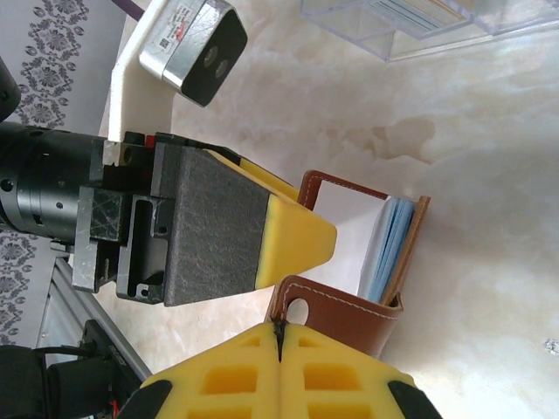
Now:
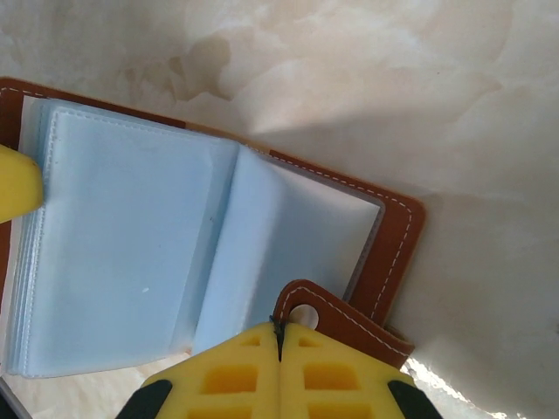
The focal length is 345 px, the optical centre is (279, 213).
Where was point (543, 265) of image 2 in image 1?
out of view
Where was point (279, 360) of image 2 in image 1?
on the gripper
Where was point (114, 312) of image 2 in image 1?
hidden
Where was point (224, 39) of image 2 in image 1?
[429, 121]
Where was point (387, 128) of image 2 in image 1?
out of view
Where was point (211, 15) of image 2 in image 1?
[420, 102]
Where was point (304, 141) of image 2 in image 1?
[499, 202]
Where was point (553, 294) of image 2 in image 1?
out of view
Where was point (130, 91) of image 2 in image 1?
[330, 145]
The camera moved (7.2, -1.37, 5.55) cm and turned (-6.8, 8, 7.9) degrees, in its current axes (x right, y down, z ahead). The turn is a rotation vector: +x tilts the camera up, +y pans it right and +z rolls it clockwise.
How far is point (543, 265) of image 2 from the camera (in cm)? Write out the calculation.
Match in image 1: out of view, so can't triangulate
Estimated depth ≈ 8.6 cm
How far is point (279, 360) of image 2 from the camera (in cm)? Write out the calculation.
Match in image 1: it moves with the camera, so can't triangulate
Estimated depth ≈ 7.1 cm
